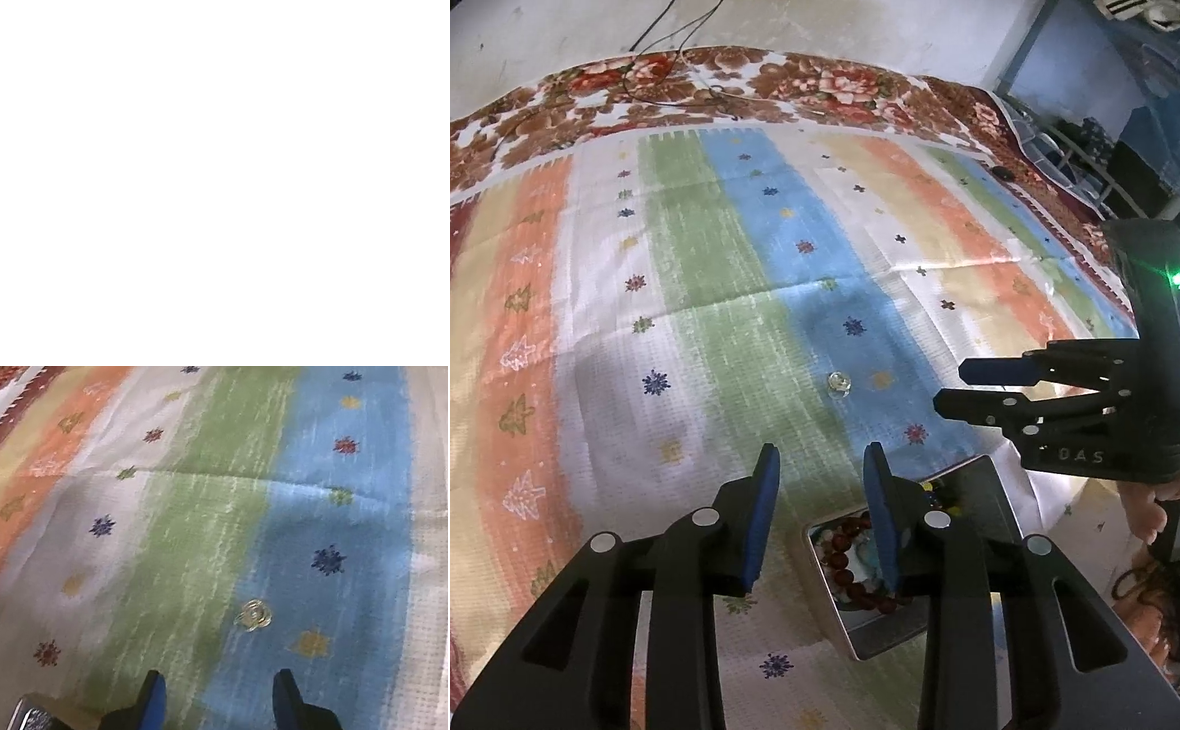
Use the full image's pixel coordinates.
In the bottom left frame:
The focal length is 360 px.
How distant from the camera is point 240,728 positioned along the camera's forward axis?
195 millimetres

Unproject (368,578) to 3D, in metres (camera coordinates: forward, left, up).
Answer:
(0.227, -0.098, -0.019)

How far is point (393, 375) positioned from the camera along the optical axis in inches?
13.23

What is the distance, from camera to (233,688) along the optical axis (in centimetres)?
21.0

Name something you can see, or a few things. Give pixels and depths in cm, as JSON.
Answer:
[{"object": "small silver spiral trinket", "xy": [256, 615], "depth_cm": 23.3}]

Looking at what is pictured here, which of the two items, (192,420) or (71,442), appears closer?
(192,420)

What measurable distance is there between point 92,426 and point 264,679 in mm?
340

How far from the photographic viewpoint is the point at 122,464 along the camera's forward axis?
0.33 meters

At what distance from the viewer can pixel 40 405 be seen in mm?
459

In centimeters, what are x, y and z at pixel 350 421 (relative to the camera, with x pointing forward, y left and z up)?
(30.5, -11.8, 12.2)

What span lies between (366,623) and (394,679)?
0.134 ft

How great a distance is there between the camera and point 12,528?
32.4cm

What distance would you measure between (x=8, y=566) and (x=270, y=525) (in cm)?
24.5

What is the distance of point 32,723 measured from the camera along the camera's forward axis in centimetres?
16.5

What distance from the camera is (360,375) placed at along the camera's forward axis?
1.122 feet

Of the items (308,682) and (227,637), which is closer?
(308,682)

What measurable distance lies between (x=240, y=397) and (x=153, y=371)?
146mm

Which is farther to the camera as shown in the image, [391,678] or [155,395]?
[155,395]
